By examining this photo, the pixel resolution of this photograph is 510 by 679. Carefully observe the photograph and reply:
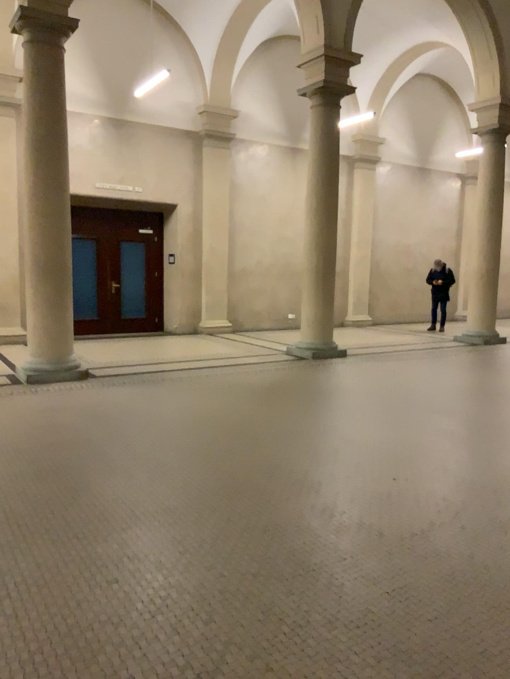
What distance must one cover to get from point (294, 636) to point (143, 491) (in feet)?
5.17

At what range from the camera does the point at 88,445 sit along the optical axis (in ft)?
14.1

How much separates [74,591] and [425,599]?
1.49m

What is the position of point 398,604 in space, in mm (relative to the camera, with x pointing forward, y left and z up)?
(2367, -605, -1142)

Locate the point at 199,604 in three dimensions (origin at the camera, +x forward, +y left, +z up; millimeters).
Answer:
(2330, 225, -1124)

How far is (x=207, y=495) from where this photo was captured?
11.2ft

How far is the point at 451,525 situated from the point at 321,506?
28.4 inches

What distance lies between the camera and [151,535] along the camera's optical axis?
291 cm

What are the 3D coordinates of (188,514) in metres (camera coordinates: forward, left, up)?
(3.17, 0.37, -1.02)

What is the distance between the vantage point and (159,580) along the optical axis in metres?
2.50

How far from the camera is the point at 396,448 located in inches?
170

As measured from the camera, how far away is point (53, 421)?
16.1ft

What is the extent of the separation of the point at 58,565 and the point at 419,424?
3279 mm

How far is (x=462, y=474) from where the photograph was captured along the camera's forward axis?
12.6 feet

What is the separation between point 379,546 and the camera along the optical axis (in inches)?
112

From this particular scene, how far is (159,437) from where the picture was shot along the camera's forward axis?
452cm
